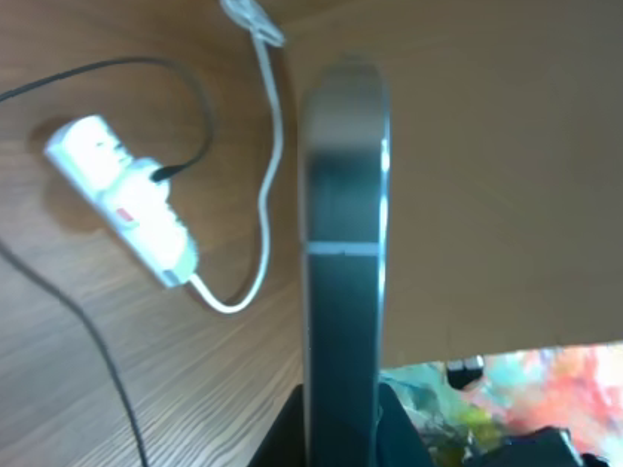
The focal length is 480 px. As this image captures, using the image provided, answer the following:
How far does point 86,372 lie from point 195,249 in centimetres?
19.1

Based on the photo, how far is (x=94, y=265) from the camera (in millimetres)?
484

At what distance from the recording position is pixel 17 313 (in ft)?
1.330

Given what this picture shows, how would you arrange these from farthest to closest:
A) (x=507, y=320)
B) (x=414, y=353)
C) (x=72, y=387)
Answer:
(x=414, y=353), (x=507, y=320), (x=72, y=387)

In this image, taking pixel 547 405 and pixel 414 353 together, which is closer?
pixel 414 353

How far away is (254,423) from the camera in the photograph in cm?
68.5

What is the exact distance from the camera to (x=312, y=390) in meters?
0.065

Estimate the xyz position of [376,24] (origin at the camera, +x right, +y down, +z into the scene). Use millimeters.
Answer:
(129, -408, 937)

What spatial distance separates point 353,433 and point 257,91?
867mm

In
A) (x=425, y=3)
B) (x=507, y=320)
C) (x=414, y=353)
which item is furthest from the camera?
(x=414, y=353)

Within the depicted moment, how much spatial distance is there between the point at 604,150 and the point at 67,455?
926mm

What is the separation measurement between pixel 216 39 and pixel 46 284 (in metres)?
0.500

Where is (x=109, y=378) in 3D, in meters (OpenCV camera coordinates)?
(-0.193, 0.139, 0.474)

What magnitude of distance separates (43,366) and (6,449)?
2.59 inches

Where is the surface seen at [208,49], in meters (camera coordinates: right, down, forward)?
(-0.156, -0.282, 0.754)

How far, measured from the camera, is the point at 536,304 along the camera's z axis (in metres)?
0.939

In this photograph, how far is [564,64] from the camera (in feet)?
2.768

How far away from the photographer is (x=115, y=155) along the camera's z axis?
0.496 meters

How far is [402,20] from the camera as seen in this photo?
3.017ft

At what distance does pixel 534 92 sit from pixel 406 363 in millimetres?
615

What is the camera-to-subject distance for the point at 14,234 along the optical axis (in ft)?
1.363

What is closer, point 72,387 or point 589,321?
point 72,387

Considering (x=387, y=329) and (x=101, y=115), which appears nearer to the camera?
(x=101, y=115)
